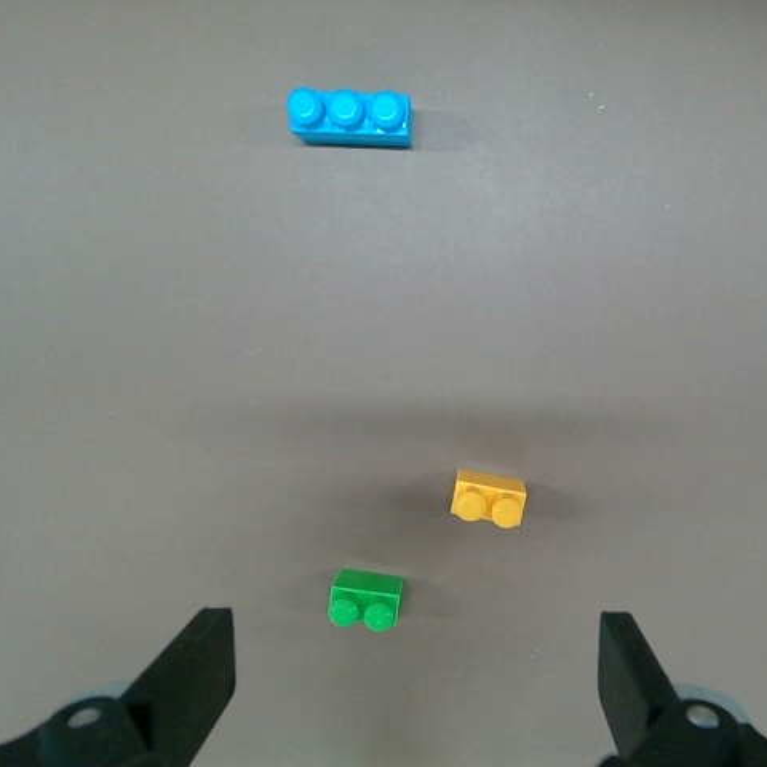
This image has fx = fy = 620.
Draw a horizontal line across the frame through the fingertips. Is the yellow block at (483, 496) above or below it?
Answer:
above
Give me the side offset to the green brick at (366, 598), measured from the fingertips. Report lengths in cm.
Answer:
7.3 centimeters to the left
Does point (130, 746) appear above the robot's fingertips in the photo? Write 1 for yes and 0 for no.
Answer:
0
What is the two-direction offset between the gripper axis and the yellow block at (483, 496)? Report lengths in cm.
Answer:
3.1 centimeters to the right / 6.2 centimeters down
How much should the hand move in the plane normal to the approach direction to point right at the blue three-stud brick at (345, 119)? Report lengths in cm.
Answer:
7.8 centimeters to the left / 24.5 centimeters up
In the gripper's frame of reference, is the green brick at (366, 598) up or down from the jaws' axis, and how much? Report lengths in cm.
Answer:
15.8 centimeters down
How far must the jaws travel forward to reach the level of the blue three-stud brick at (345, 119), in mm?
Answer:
approx. 338 millimeters
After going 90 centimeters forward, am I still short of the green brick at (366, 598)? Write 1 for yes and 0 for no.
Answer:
0
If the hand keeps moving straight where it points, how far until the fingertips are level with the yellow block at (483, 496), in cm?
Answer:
approx. 37.0 centimeters
